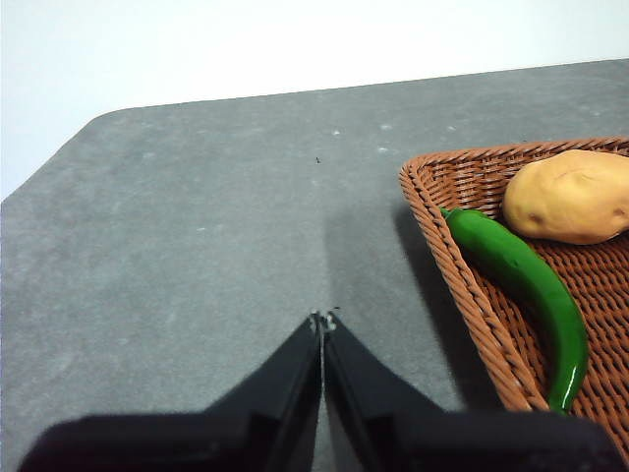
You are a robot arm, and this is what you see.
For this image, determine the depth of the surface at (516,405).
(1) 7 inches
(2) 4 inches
(1)
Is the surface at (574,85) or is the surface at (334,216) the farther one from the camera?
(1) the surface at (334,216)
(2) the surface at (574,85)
(2)
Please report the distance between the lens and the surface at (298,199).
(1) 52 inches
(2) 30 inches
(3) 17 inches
(3)
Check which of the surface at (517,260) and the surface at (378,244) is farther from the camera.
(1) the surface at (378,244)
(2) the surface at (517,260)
(1)
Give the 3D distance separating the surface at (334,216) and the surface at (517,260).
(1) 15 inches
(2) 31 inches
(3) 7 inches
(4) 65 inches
(3)
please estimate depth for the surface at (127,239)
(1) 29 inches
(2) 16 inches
(2)
